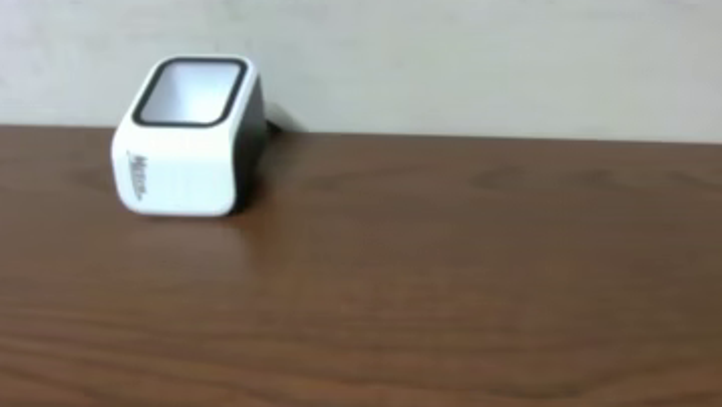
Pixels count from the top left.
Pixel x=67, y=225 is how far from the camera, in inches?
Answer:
19.7 inches.
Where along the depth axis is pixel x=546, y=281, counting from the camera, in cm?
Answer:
39.9 centimetres.
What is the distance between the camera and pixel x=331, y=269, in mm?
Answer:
427 millimetres.
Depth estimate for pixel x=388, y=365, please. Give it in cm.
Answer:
34.5 centimetres.
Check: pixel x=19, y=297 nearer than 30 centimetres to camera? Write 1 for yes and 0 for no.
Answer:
0
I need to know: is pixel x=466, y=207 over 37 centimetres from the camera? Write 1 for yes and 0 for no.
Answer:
1
